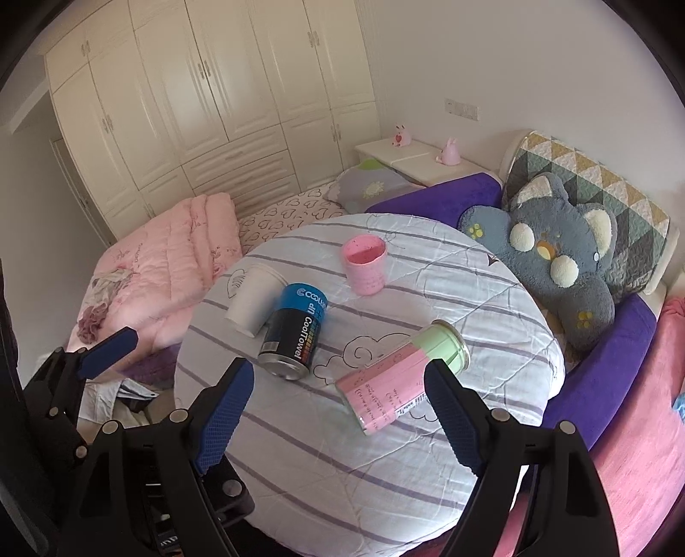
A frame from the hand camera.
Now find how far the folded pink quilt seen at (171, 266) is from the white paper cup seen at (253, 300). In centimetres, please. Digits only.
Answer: 78.2
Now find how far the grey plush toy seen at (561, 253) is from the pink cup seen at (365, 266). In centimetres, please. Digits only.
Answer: 65.2
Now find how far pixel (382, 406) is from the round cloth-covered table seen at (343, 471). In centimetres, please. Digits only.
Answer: 8.9
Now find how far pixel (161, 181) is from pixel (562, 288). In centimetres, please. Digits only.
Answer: 234.4
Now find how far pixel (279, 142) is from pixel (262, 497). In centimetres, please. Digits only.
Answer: 206.0
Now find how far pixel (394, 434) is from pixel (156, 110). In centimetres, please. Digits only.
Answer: 215.7
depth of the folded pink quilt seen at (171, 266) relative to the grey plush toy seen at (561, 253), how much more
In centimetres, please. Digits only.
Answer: 35.0
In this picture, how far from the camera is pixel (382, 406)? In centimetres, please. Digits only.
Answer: 22.4
